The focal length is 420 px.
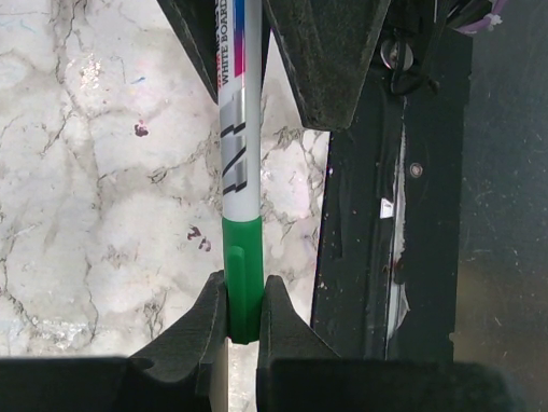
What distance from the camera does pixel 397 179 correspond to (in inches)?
13.63

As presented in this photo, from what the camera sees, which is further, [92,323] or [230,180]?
[92,323]

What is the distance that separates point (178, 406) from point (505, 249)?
388 mm

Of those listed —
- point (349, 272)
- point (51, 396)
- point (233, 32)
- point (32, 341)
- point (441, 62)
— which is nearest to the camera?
point (51, 396)

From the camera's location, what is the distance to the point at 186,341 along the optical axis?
0.085 meters

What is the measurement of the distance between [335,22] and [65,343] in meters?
0.256

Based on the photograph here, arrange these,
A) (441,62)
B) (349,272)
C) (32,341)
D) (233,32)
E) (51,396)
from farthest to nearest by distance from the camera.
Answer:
(441,62), (349,272), (32,341), (233,32), (51,396)

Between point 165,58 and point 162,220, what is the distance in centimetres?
11.6

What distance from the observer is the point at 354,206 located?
0.332 m

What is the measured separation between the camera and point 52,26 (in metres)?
0.286

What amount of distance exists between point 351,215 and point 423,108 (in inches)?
4.58

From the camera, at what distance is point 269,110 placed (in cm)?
32.4

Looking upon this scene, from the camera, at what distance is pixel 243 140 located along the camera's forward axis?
0.102 m

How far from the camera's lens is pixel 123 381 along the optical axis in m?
0.036

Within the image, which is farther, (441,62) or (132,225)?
(441,62)

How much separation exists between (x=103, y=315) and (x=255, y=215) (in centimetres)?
19.9

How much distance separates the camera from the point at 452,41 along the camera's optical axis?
1.261ft

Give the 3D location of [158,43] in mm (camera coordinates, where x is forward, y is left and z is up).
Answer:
(306, 82, 115)

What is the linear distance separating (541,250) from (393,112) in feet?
0.613

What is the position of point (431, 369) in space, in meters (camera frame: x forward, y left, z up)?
(0.032, -0.012, -0.013)

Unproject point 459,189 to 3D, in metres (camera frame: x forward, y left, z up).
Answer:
(0.361, -0.158, 0.014)

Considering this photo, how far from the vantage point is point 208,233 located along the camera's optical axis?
29.4 centimetres

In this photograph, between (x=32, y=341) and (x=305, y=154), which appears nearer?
(x=32, y=341)
